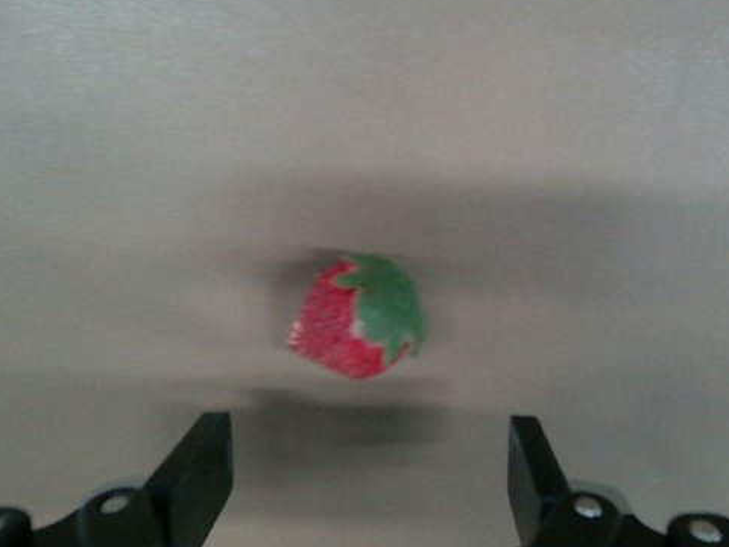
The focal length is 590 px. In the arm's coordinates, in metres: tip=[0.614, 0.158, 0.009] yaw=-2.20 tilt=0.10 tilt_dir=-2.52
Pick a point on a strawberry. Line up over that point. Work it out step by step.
Strawberry: pixel (360, 319)
Spot straight below the gripper: (373, 417)
Offset right in the image: about -0.004 m
Offset up in the image: about 0.039 m
Image right, in the arm's axes = (cos(yaw), sin(yaw)) = (cos(-2.20), sin(-2.20)) = (-0.589, -0.808)
Image up, in the arm's axes = (-sin(yaw), cos(yaw)) = (0.808, -0.589)
Move = offset right * image right + offset up * image up = -0.004 * (-0.589, -0.808) + 0.039 * (0.808, -0.589) = (0.034, -0.020) m
Target = tip + move = (0.614, 0.158) + (0.034, -0.020) = (0.648, 0.138) m
Length of the move = sqrt(0.034^2 + (-0.020)^2) = 0.039 m
Lined up before the move (within 0.02 m)? 0.039 >= 0.02, so no
